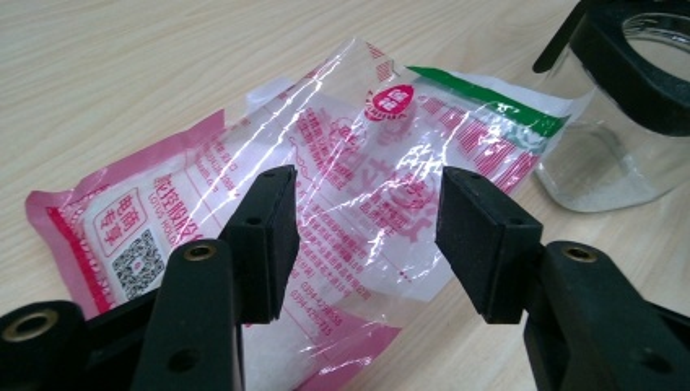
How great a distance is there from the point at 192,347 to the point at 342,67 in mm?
148

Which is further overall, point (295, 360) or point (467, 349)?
point (467, 349)

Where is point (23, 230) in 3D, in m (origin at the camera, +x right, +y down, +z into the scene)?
(-0.160, 0.018, 0.175)

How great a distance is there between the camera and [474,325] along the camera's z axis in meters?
0.16

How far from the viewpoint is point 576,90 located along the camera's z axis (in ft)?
0.57

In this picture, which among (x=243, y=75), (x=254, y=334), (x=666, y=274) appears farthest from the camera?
(x=243, y=75)

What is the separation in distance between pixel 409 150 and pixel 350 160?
2.7 cm

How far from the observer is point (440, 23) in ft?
0.98

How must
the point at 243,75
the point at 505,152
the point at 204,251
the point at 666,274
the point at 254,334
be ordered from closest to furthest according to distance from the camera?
1. the point at 204,251
2. the point at 254,334
3. the point at 505,152
4. the point at 666,274
5. the point at 243,75

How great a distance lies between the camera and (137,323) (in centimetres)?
6.7

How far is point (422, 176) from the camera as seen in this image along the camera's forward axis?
0.15 metres

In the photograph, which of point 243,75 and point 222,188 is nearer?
point 222,188

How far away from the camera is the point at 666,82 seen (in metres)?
0.14

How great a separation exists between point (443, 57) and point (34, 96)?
0.28m

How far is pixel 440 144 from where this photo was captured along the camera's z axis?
0.16 m

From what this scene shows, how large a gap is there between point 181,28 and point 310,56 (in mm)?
106

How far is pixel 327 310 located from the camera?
136mm

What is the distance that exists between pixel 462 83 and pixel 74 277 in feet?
0.66

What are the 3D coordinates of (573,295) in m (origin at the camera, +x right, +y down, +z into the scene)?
(0.040, 0.017, 0.060)

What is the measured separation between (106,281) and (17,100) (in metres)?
0.17

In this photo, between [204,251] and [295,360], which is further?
[295,360]

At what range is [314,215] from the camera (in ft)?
0.50

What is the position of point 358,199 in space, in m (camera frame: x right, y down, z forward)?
(0.007, 0.002, 0.152)
